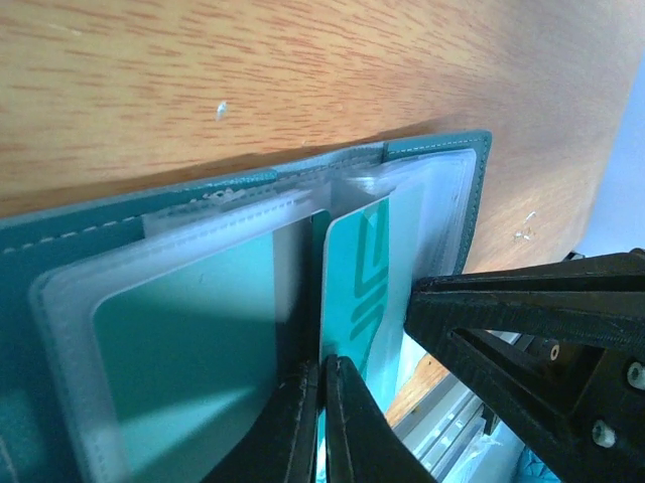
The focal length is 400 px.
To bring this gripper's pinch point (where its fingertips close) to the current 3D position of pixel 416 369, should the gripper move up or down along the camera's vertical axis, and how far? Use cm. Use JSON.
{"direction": "down", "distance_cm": 3.1}

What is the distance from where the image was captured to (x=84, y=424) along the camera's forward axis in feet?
0.204

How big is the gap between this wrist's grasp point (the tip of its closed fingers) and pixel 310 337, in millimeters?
11

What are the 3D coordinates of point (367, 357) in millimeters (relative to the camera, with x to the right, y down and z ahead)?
(14, 35, 117)

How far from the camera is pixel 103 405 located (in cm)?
6.3

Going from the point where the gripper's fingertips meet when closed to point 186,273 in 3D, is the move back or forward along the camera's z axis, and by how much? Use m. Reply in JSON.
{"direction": "back", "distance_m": 0.028}

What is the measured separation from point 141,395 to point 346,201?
0.057m

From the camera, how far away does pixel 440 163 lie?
124 millimetres

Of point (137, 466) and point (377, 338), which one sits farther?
point (377, 338)

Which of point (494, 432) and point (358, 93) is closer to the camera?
point (358, 93)

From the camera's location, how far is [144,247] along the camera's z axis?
60 mm

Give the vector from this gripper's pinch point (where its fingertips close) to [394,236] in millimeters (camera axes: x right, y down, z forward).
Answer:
(21, -34, 16)

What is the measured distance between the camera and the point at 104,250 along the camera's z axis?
0.060 m

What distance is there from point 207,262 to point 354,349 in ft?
0.176

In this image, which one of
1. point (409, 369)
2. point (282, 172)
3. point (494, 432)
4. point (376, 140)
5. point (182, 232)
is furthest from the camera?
point (494, 432)

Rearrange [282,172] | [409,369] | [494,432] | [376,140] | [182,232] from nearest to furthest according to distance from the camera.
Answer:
[182,232] → [282,172] → [376,140] → [409,369] → [494,432]

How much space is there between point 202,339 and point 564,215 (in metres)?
0.425

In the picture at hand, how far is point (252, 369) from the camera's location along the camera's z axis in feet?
0.293

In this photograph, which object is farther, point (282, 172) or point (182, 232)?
point (282, 172)

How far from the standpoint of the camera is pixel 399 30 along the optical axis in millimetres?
107

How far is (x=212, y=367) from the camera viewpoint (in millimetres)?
79

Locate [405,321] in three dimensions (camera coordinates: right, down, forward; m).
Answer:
(0.030, 0.029, 0.137)

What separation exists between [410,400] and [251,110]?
6.84 inches

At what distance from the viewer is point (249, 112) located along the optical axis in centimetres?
7.8

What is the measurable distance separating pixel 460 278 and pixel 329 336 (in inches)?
2.63

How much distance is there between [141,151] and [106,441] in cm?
4.9

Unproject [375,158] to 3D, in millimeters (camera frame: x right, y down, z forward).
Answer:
(16, -22, 110)
